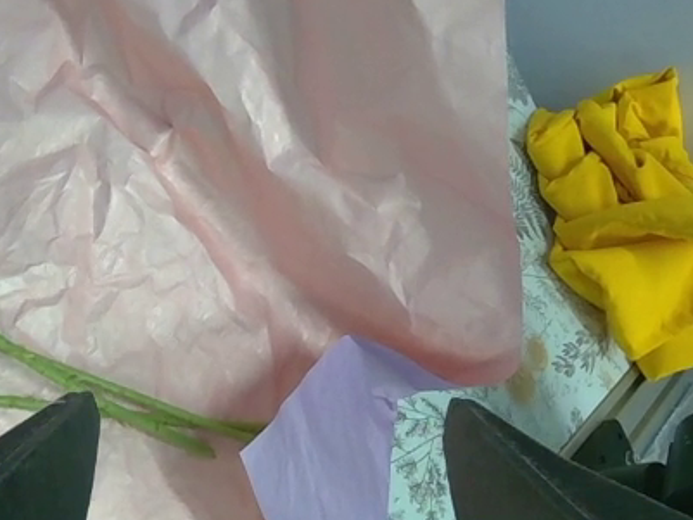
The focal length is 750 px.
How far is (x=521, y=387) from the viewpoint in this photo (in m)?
0.563

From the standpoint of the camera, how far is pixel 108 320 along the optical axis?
1.120 ft

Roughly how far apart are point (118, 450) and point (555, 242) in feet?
1.515

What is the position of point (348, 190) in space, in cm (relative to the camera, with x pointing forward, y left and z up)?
(36.3, 0.0, 3.3)

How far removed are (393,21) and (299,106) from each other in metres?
0.065

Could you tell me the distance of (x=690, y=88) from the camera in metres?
0.728

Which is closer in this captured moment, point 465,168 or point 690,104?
point 465,168

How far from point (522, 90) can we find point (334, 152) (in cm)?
44.2

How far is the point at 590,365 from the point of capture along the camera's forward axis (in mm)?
645

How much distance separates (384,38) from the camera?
0.319 metres

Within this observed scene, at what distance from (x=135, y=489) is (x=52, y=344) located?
0.076m

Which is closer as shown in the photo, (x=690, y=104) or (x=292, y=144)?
(x=292, y=144)

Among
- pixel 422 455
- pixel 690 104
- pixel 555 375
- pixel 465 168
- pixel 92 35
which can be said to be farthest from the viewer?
pixel 690 104

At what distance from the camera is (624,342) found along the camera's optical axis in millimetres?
652

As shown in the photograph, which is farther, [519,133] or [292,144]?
[519,133]

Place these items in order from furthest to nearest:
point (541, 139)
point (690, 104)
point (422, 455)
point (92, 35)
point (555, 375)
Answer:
point (690, 104) > point (541, 139) > point (555, 375) > point (422, 455) > point (92, 35)

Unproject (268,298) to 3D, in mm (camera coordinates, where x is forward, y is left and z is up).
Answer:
(411, 44, -22)

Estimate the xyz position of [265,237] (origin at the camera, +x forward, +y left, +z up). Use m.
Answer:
(0.396, 0.044, 0.011)

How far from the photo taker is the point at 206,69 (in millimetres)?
343

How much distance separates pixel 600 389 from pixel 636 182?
0.180 metres

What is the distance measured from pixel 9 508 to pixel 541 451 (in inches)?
3.00

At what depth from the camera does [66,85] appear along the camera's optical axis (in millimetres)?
357

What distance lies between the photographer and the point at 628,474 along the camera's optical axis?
20.53 inches
